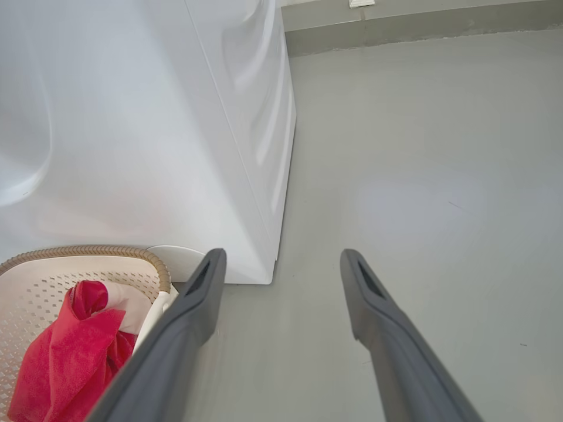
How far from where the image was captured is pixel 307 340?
1.306ft

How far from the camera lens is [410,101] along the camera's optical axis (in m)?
0.723

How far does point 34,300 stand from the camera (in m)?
0.411

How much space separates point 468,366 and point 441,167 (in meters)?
0.363

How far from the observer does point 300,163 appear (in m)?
0.639

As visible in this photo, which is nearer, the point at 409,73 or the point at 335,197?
the point at 335,197

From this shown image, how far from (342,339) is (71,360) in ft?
1.113

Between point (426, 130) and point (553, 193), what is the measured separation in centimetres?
25.9

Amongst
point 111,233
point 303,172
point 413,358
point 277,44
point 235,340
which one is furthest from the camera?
point 303,172

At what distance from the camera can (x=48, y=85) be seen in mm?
200

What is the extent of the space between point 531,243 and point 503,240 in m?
0.038

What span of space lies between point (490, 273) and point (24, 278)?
68.8 cm

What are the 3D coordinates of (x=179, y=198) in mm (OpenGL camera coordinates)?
(-103, 12, -285)

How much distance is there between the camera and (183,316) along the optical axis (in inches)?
2.80

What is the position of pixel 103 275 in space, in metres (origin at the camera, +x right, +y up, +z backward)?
(-0.260, -0.094, -0.401)

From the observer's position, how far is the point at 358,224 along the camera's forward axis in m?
0.514

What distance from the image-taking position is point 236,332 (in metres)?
0.421

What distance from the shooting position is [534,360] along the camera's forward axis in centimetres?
34.0

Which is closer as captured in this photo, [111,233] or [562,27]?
[111,233]

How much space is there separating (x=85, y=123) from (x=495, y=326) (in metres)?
0.513

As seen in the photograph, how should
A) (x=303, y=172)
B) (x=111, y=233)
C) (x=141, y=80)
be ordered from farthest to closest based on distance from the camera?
(x=303, y=172)
(x=111, y=233)
(x=141, y=80)

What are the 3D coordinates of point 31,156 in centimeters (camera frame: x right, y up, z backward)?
(-25.1, 5.6, -27.9)

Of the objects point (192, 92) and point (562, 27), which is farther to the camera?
point (562, 27)
